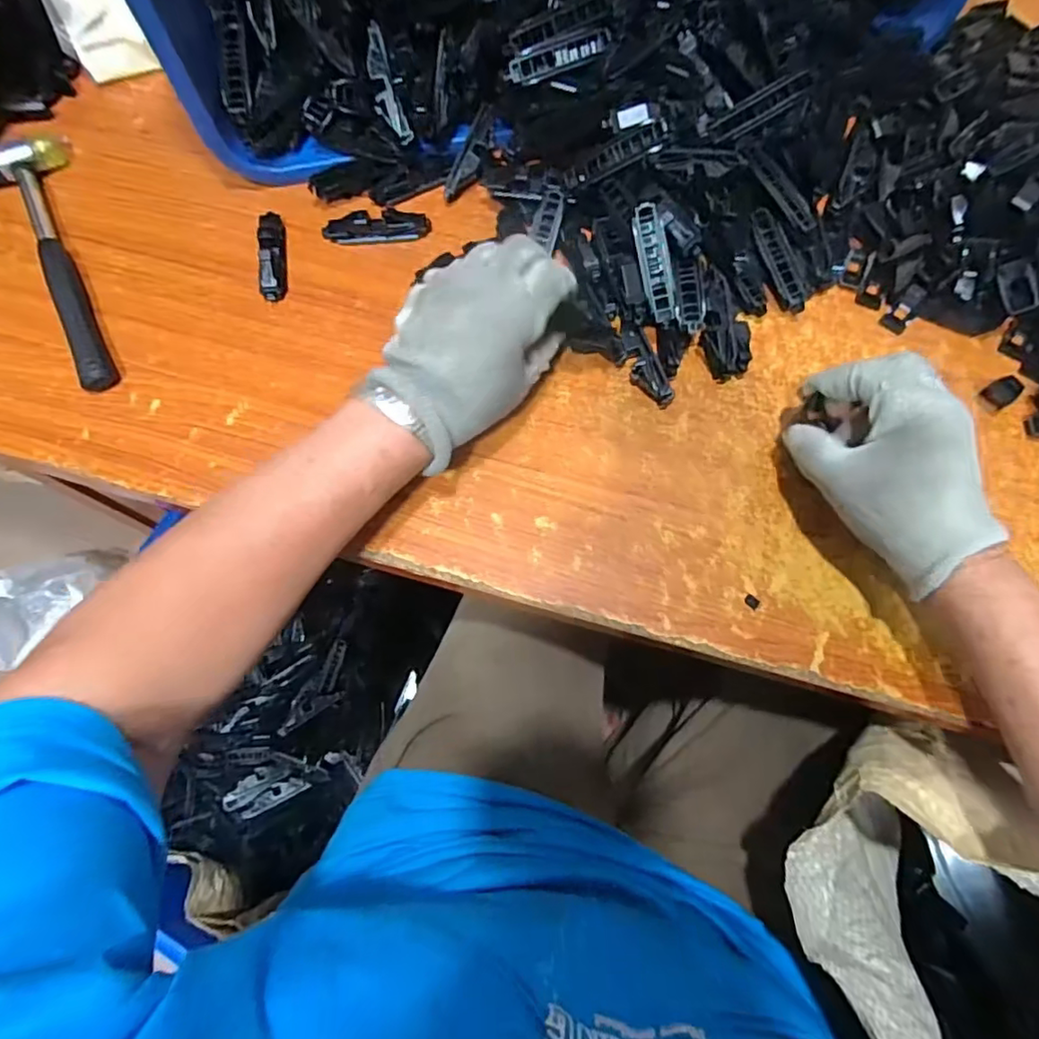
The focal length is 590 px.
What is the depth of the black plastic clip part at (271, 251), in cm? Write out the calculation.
Endpoints: (270, 211), (273, 302)
Physical span ≈ 6.9 cm
Apparent span = √((273 − 270)² + (302 − 211)²) = 91 px
Distance = focal length × physical span ÷ apparent span = 590 × 6.9 ÷ 91 = 44.7 cm
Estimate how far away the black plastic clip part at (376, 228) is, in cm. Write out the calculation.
Endpoints: (322, 231), (431, 223)
Physical span ≈ 8.4 cm
Apparent span = √((431 − 322)² + (231 − 223)²) = 109 px
Distance = focal length × physical span ÷ apparent span = 590 × 8.4 ÷ 109 = 45.5 cm
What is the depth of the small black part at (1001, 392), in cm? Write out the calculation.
Endpoints: (986, 404), (1019, 379)
Physical span ≈ 2.9 cm
Apparent span = √((1019 − 986)² + (404 − 379)²) = 41 px
Distance = focal length × physical span ÷ apparent span = 590 × 2.9 ÷ 41 = 41.7 cm
